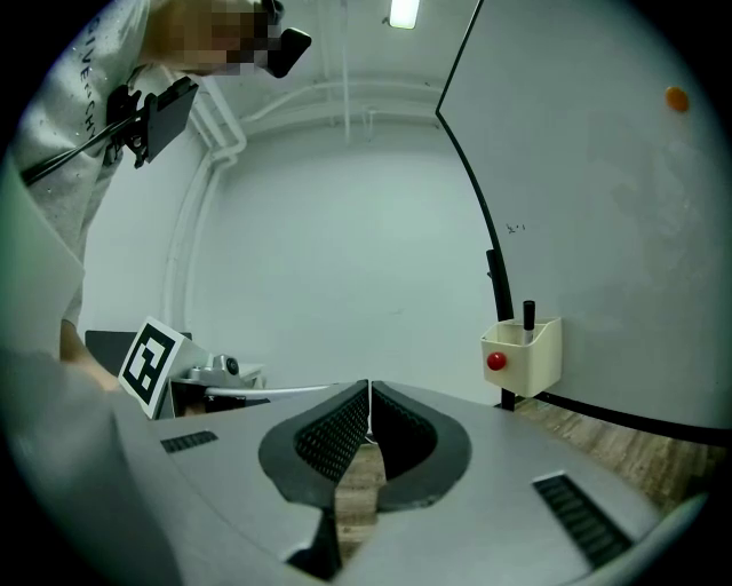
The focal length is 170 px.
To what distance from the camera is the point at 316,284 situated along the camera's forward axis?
60.69 inches

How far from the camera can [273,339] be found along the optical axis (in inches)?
57.28

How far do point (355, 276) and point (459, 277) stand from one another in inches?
40.61

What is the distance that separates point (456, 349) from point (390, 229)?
1341mm

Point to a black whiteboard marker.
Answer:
[528,314]

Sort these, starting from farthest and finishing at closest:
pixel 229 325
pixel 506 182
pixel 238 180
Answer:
pixel 238 180 > pixel 229 325 > pixel 506 182

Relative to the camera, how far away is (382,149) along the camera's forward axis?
5.985 feet

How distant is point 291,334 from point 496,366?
1.550 m

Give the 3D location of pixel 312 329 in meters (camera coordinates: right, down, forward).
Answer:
(-0.483, 0.341, 1.486)

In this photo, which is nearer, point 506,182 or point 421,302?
point 506,182

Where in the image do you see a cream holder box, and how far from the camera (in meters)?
(524, 353), 0.203 meters

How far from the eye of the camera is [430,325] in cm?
153.1

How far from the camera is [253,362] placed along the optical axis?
141.5 centimetres

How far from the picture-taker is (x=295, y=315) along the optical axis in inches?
58.85

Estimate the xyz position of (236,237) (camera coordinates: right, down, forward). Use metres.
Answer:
(-1.420, -0.580, 1.575)

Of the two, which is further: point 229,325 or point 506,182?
point 229,325

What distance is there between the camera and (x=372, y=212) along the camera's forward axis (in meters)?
1.670

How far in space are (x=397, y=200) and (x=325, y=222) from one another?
0.792m

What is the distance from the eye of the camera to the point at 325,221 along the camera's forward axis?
1633mm
